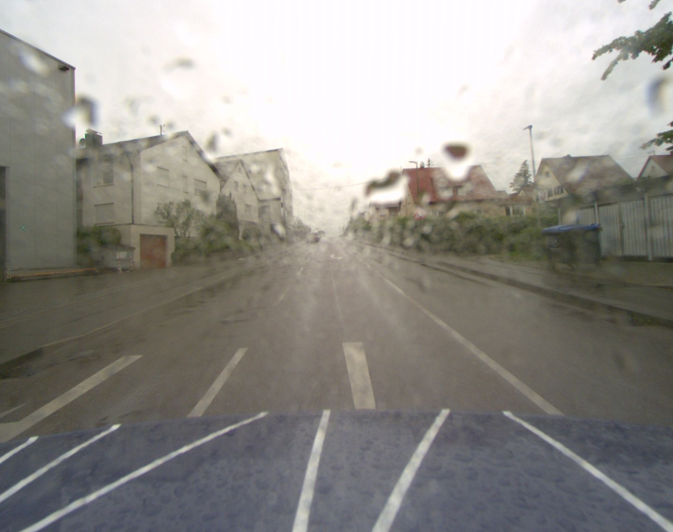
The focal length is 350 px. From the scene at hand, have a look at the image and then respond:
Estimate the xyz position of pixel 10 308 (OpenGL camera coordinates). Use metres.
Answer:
(-8.21, -1.04, -8.76)

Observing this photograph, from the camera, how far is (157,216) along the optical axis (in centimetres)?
2534

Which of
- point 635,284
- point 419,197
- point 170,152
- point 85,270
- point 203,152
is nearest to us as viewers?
point 635,284

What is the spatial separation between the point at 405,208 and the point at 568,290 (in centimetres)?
4177

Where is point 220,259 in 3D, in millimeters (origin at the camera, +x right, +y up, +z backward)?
(-7814, 478, -23494)

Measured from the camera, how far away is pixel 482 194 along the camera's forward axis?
4310cm

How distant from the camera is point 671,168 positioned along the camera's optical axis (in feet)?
151

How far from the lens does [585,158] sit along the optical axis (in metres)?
47.2

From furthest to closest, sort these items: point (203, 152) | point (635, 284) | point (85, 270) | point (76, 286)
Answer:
1. point (203, 152)
2. point (85, 270)
3. point (76, 286)
4. point (635, 284)

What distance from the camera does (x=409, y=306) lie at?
769cm

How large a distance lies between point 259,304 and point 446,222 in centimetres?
1658

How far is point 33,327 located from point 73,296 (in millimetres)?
3867

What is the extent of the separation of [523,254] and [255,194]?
135ft

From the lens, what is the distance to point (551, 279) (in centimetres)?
998

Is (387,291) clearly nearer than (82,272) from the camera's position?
Yes

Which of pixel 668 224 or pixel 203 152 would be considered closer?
pixel 668 224

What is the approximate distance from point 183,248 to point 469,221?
750 inches

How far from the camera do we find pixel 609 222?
11154 millimetres

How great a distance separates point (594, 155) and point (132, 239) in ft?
184

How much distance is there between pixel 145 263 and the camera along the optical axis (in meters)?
21.3

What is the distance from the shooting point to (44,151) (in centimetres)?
1603

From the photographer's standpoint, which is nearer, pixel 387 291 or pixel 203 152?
pixel 387 291

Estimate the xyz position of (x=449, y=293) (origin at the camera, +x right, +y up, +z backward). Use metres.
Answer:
(2.89, -0.67, -9.21)
